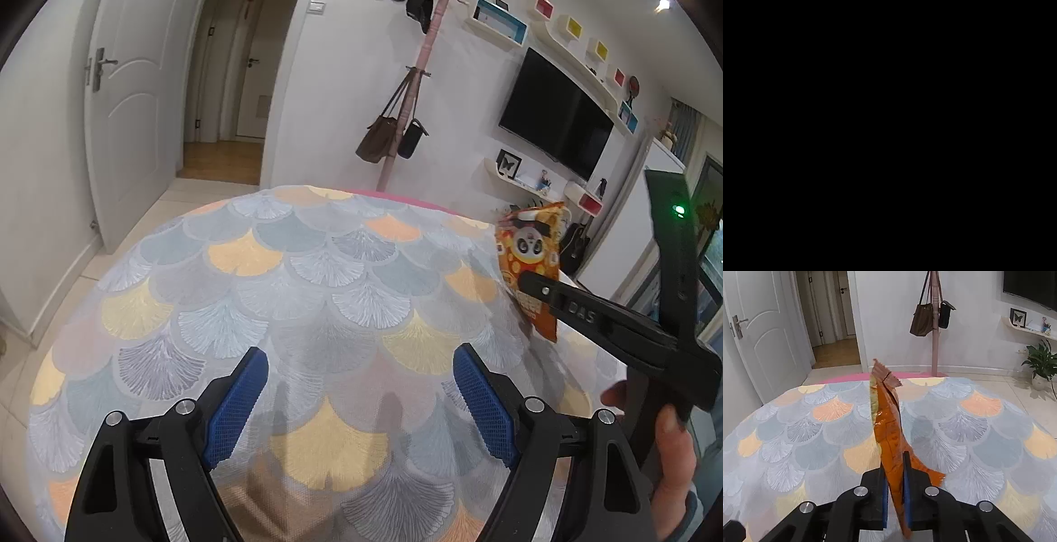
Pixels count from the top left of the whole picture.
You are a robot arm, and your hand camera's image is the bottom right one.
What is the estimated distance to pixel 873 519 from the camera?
0.062 metres

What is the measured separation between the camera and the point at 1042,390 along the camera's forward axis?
1.378 metres

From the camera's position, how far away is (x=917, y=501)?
72mm

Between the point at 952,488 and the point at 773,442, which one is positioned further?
the point at 773,442

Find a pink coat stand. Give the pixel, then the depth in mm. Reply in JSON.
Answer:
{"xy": [934, 303], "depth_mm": 1100}

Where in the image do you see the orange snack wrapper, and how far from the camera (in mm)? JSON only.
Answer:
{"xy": [889, 435], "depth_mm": 96}

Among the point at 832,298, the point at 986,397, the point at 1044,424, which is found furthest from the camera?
the point at 832,298

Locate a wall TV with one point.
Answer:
(1041, 274)

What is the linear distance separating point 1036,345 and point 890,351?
63.85 inches

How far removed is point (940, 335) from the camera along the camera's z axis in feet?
4.911

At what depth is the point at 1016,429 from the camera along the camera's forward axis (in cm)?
16.6

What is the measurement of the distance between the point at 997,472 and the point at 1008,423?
0.071 m

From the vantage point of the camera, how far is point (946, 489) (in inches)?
5.21

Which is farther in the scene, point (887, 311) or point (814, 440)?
point (887, 311)

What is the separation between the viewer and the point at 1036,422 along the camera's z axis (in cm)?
16.8

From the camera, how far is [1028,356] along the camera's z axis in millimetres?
1331

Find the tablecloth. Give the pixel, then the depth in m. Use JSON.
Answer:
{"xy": [797, 435], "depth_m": 0.201}

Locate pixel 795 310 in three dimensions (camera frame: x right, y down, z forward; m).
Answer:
(-1.158, -1.182, 1.679)

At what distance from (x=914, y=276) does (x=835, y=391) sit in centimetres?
144.4

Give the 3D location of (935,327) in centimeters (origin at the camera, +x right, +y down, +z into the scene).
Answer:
(35.3, -62.0, 123.5)

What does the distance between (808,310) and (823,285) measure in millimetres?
528
